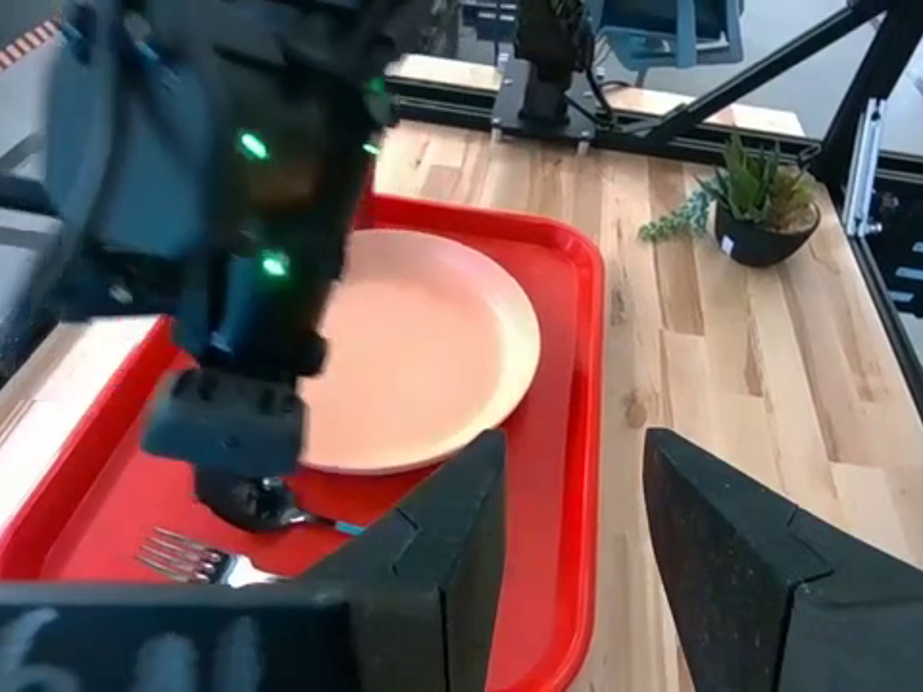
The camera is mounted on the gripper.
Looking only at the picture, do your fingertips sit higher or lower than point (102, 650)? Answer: Higher.
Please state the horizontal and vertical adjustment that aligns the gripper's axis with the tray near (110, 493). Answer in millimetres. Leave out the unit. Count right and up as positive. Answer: (-286, -171)
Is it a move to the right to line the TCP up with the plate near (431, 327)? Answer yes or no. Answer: No.
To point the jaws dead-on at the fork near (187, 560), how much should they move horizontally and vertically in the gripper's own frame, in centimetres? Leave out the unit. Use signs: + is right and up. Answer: (-22, -20)
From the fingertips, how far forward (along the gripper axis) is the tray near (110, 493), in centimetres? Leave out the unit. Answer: 25
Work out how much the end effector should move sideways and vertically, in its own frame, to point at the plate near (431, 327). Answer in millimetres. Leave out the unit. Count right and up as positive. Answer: (-93, -107)
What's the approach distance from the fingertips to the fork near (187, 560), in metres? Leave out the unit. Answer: 0.22
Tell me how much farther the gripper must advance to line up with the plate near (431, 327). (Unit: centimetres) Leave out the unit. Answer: 41
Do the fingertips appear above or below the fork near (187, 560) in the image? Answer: Above.
